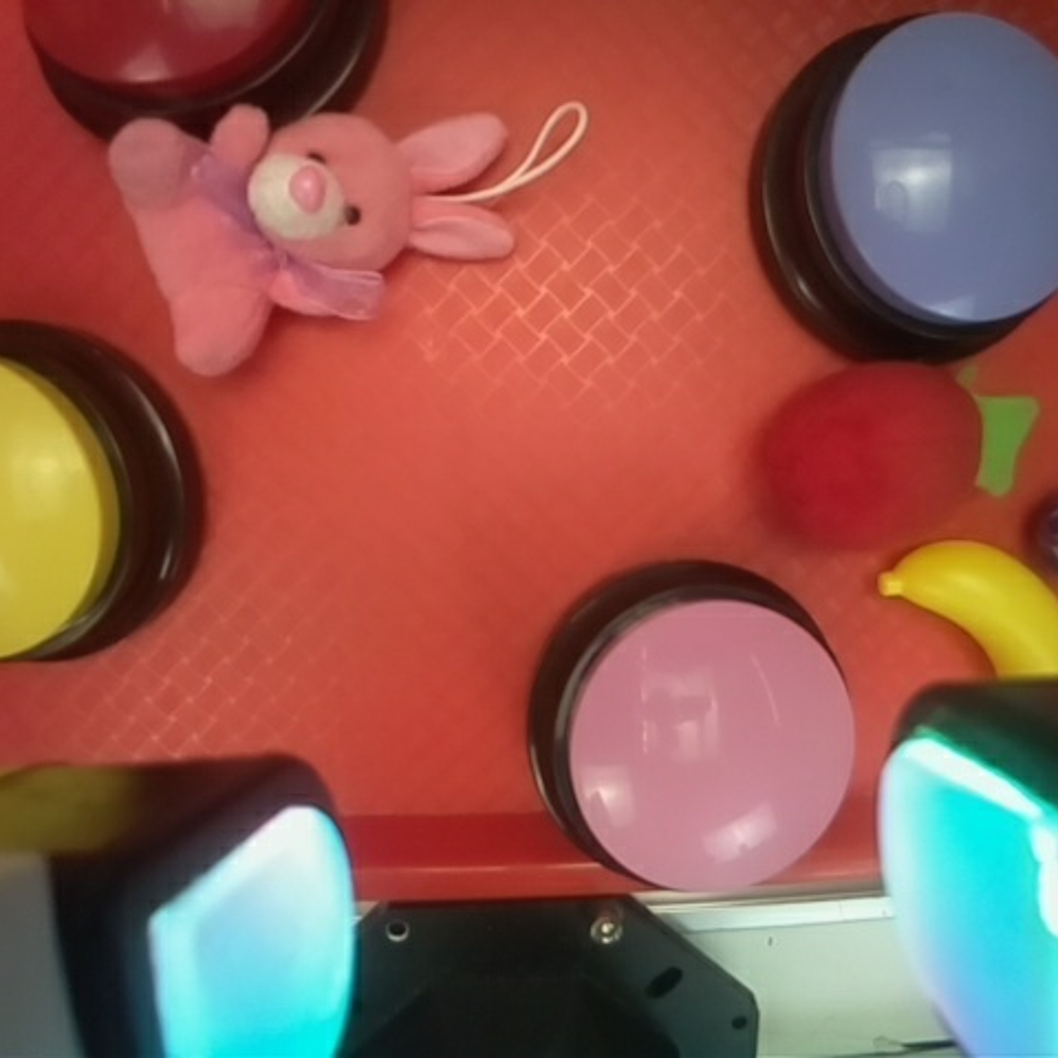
1. Set the gripper width for the pink button at column 704, row 739: how wide is it? Report lengths in meters.
0.080 metres
2. Work out how far the pink button at column 704, row 739 is from the camera's viewpoint. Report lengths in meters.
0.171 metres
